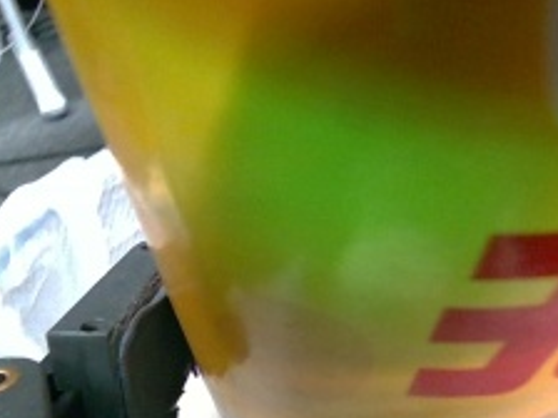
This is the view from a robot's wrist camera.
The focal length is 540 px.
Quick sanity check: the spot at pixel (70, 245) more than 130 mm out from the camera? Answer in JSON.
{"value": true}

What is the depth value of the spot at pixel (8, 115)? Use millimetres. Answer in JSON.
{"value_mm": 1711}

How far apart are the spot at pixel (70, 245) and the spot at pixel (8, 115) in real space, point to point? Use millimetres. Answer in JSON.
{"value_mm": 1715}

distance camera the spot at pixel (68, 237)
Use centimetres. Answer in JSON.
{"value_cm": 18.3}

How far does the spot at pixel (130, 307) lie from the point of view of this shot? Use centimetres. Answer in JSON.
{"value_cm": 7.9}

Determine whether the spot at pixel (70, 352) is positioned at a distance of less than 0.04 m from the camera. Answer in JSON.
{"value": false}

